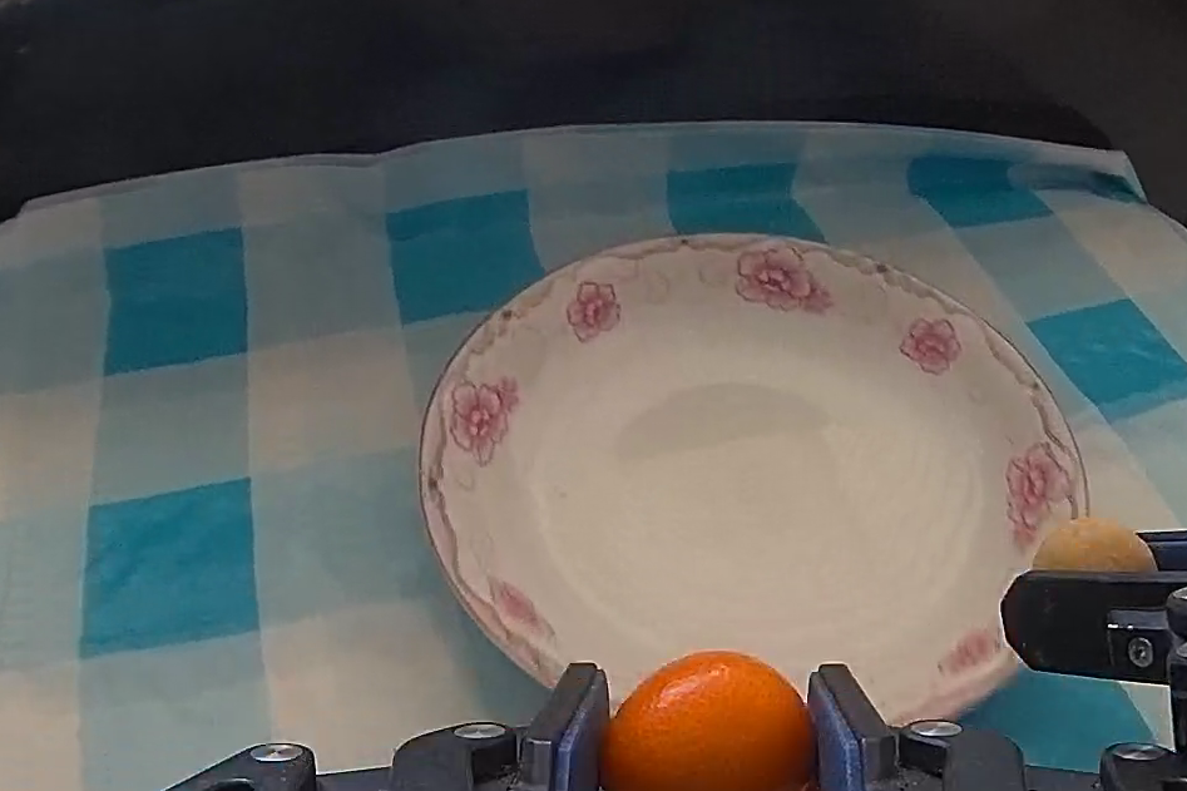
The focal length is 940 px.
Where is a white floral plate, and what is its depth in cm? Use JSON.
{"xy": [768, 448], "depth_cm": 28.2}
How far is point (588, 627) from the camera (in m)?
0.234
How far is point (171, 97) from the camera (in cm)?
26.9
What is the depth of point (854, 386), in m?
0.299
